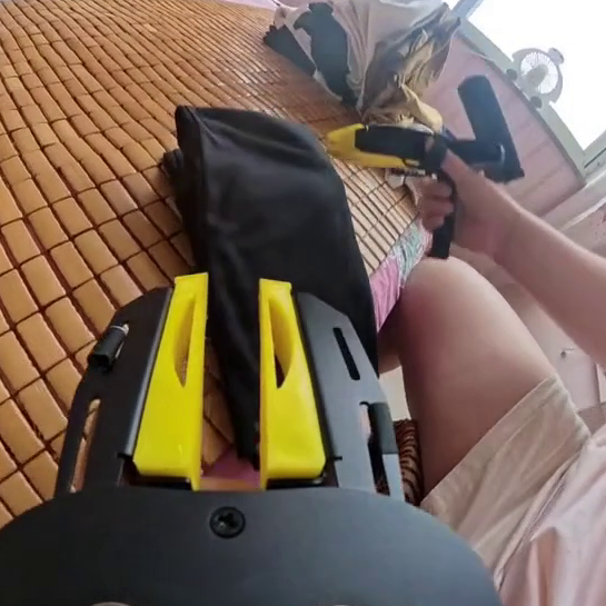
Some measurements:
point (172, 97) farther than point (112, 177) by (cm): 9.5
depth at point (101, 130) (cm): 25.1
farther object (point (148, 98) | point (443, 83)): point (443, 83)
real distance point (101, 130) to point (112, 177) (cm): 7.9
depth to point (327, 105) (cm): 54.5
